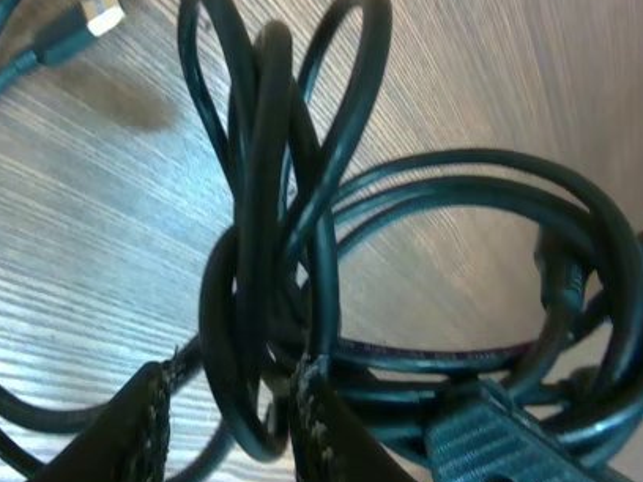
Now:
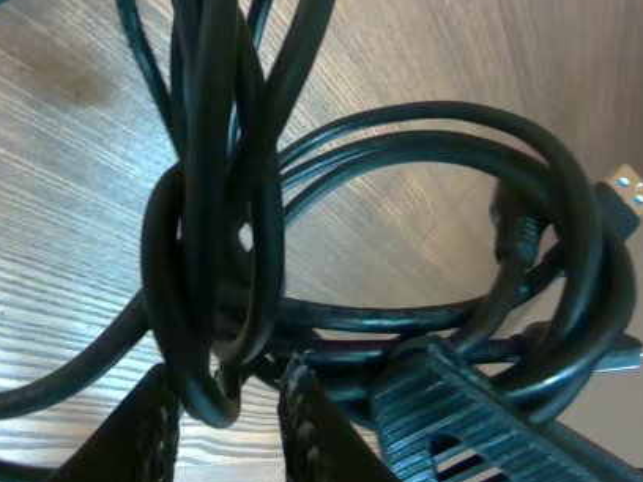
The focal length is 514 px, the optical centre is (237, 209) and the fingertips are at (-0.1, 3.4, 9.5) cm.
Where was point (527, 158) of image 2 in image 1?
[570, 206]
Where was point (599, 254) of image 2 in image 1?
out of view
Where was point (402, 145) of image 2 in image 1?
[448, 189]
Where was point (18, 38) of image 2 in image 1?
[83, 83]
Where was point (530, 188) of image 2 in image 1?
[574, 236]
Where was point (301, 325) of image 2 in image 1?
[356, 365]
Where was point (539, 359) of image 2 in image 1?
[589, 405]
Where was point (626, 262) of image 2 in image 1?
out of view
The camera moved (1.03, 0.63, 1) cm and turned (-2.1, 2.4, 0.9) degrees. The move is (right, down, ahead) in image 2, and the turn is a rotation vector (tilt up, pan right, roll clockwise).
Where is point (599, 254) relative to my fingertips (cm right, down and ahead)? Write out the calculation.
Same point in image 1: out of view, so can't triangulate
Estimated depth: about 11.2 cm
Right of the camera = (x - centre x) * depth / focal length = (599 - 237) * 11.2 / 514 = 7.9 cm
Down from the camera = (y - centre y) * depth / focal length = (254 - 209) * 11.2 / 514 = 1.0 cm
Offset = (right, down, depth) - fingertips = (7.9, 1.0, 11.2) - (-0.1, 3.4, 9.5) = (8.0, -2.4, 1.7) cm
Between the fingers? no
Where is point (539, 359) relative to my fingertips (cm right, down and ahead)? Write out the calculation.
Same point in image 1: (589, 405)
Lens distortion: small, but the shift is too small to rely on once the turn is undone
Estimated depth: about 10.5 cm
Right of the camera = (x - centre x) * depth / focal length = (539 - 237) * 10.5 / 514 = 6.2 cm
Down from the camera = (y - centre y) * depth / focal length = (359 - 209) * 10.5 / 514 = 3.1 cm
Offset = (right, down, depth) - fingertips = (6.2, 3.1, 10.5) - (-0.1, 3.4, 9.5) = (6.3, -0.3, 1.0) cm
Between the fingers? no
